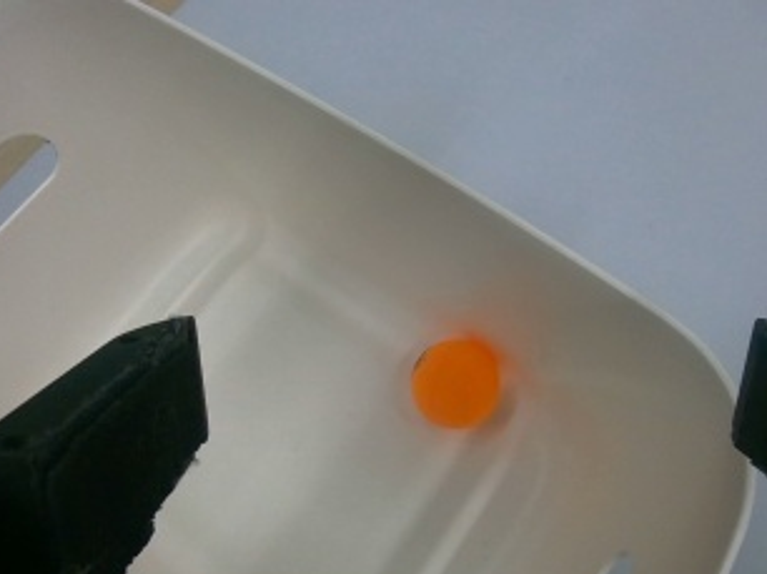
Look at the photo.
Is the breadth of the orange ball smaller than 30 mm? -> no
